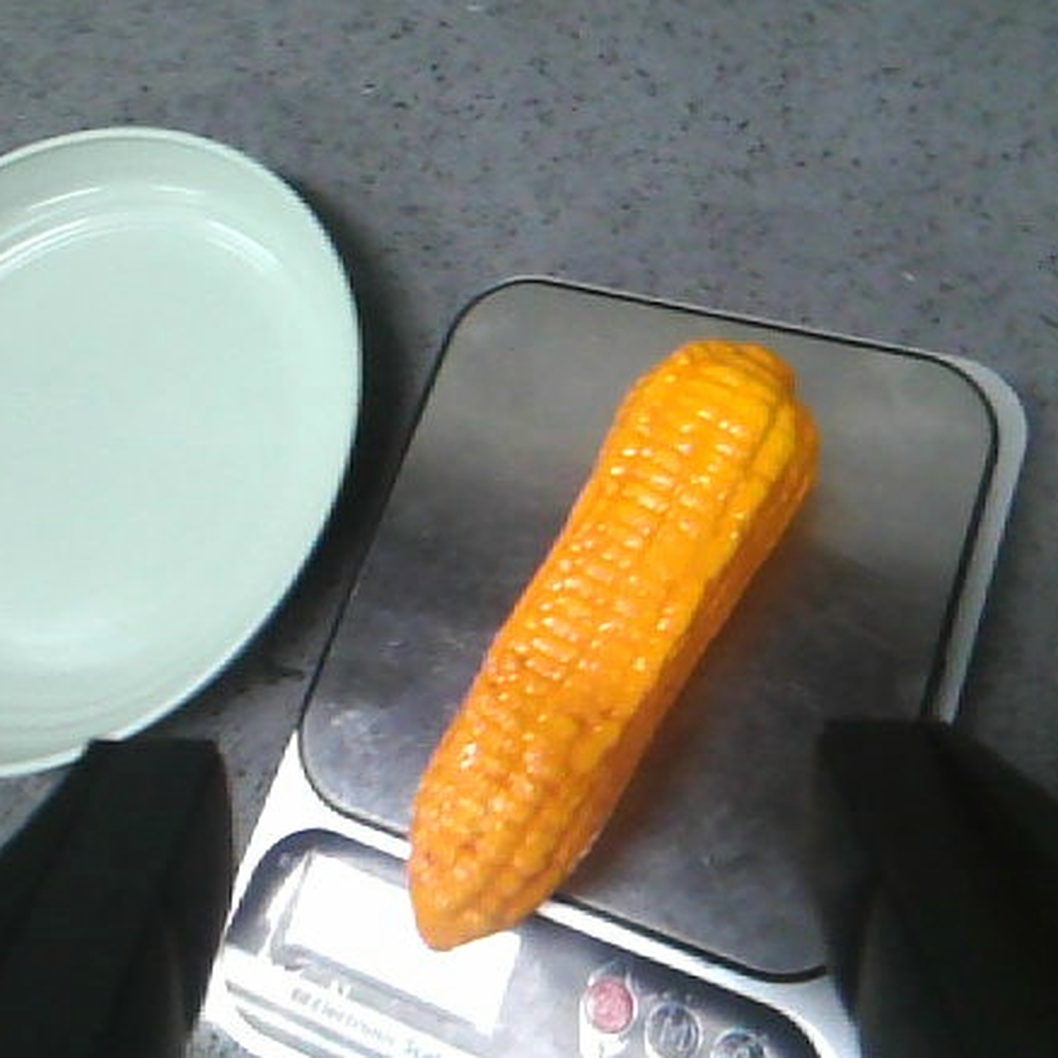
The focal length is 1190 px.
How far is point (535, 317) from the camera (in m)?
0.311
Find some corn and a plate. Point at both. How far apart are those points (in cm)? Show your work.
Corn: pixel (696, 486), depth ≈ 24.3 cm
Plate: pixel (51, 448), depth ≈ 38.1 cm
Gap across the image ≈ 18.2 cm
Depth gap = 38.1 - 24.3 = 13.8 cm
Total distance = √(gap across the image² + depth gap²) = √(18.2² + 13.8²) = 22.8 cm
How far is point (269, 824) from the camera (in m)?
0.295
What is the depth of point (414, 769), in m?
0.282
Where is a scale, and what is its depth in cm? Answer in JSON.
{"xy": [670, 979], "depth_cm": 26.4}
